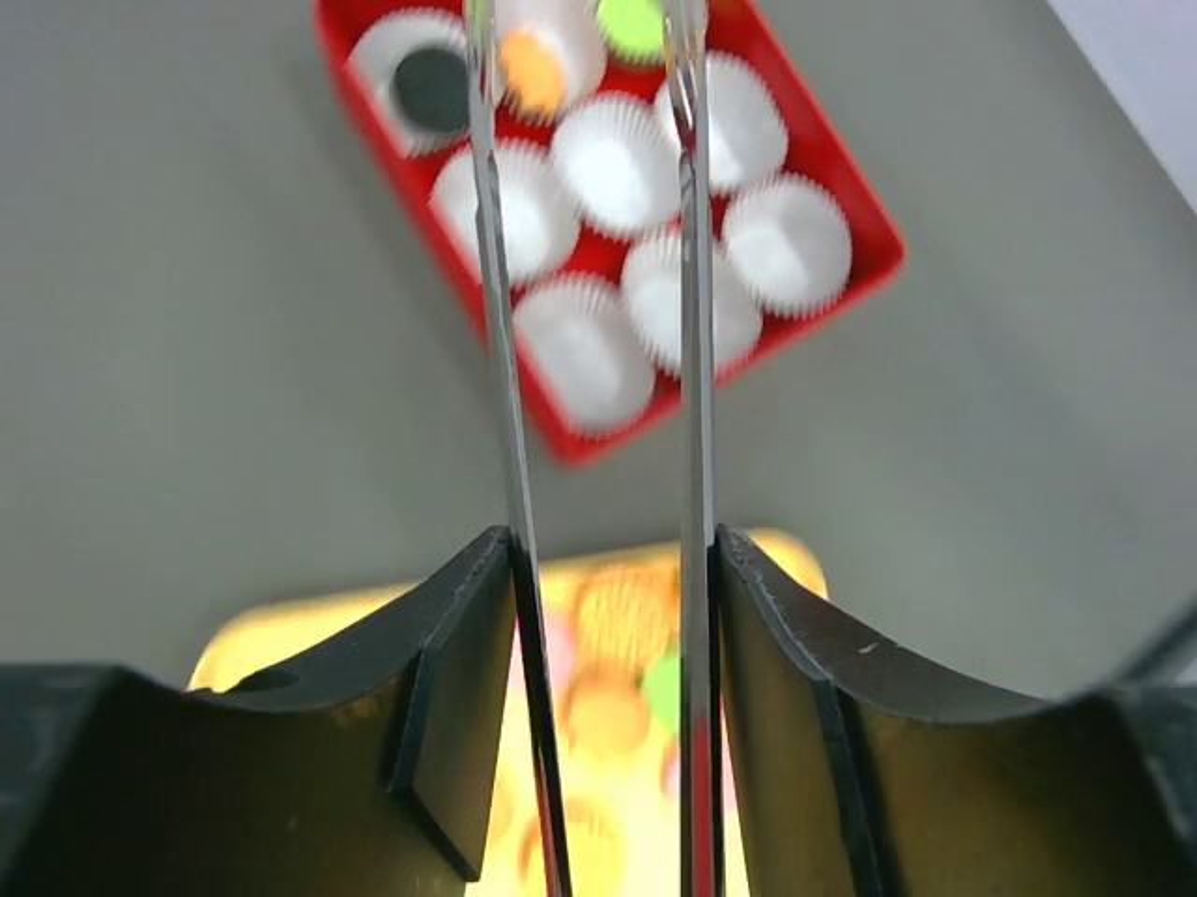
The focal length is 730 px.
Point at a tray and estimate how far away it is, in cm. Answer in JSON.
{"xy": [625, 840], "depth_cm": 35.3}
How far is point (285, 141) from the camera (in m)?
0.377
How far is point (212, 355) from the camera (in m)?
0.354
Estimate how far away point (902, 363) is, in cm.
42.3
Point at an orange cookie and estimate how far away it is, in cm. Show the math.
Pixel: (625, 612)
Endpoints: (627, 565), (627, 675)
Size in pixels = 675 - 565 = 110 px
True size: about 5.3 cm
Distance = focal length * true size / size in pixels = 730 * 5.3 / 110 = 35.2 cm
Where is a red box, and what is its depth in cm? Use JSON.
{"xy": [737, 32], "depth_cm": 38.8}
